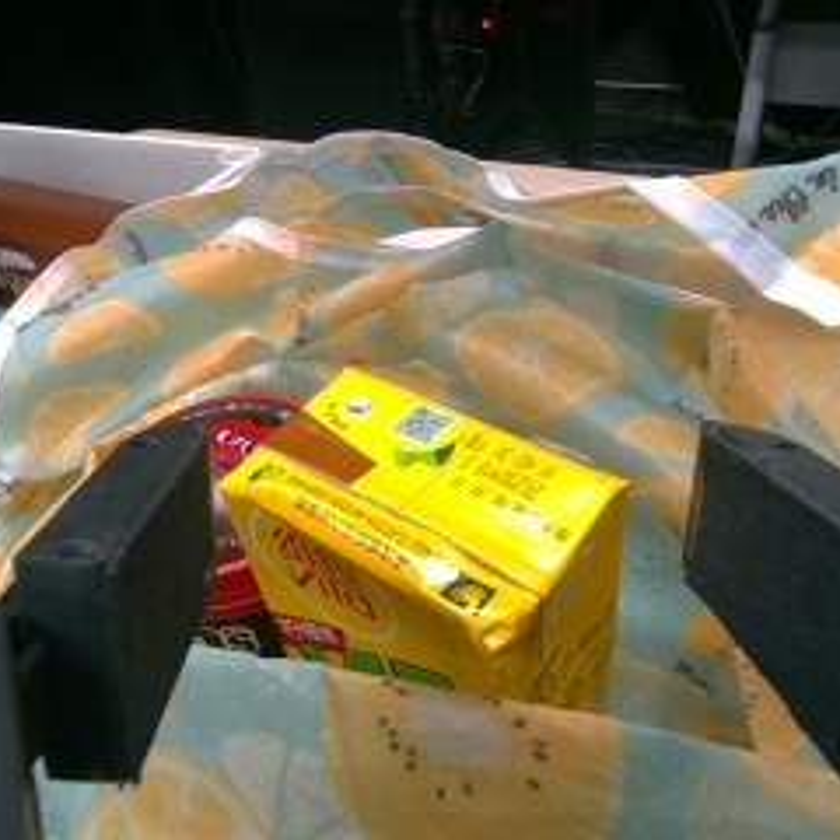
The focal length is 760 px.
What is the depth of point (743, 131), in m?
1.52
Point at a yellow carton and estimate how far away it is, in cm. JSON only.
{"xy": [428, 533], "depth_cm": 12.3}
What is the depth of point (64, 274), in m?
0.25
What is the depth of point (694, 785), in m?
0.11
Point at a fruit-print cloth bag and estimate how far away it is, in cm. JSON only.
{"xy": [589, 323], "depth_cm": 20.1}
